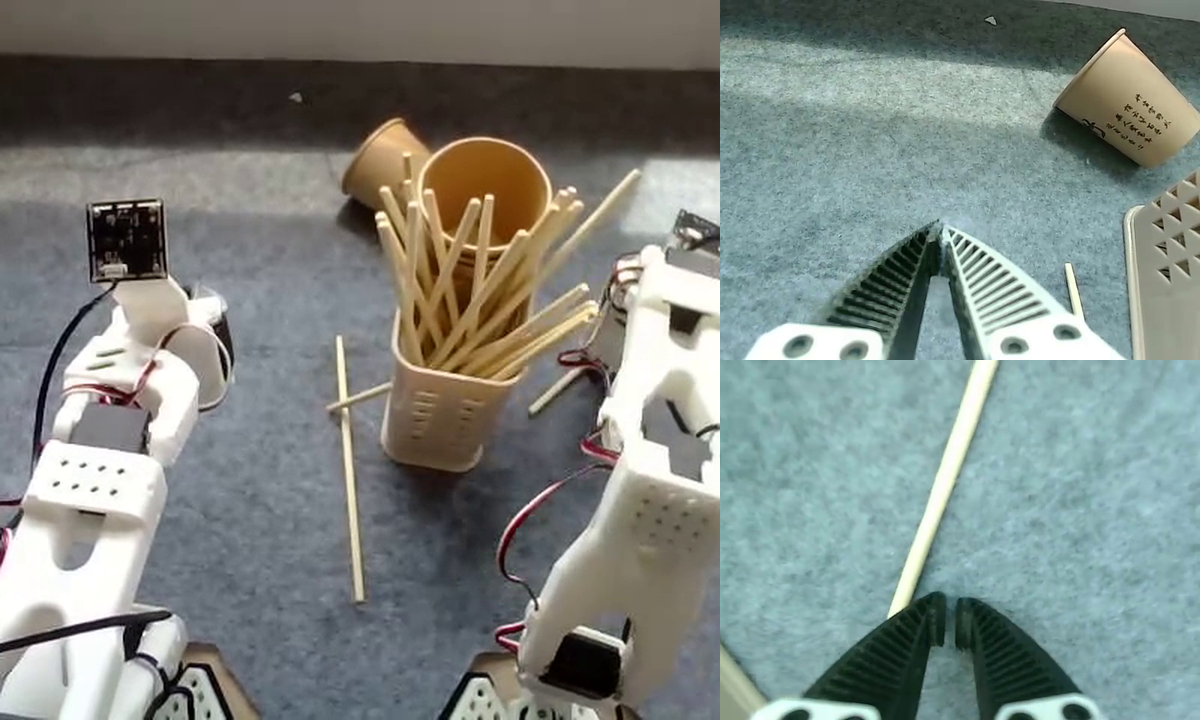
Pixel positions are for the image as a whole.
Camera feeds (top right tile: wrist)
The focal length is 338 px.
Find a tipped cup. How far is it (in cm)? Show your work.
Pixel: (1129, 101)
Endpoints: (1085, 64), (1175, 154)
Apparent size = √((1175 − 1085)² + (154 − 64)²) = 127 px
Physical size ≈ 8.8 cm
Distance = focal length × physical size ÷ apparent size = 338 × 8.8 ÷ 127 = 23.4 cm
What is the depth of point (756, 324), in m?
0.18
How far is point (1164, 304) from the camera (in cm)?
19.0
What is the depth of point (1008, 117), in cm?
27.6
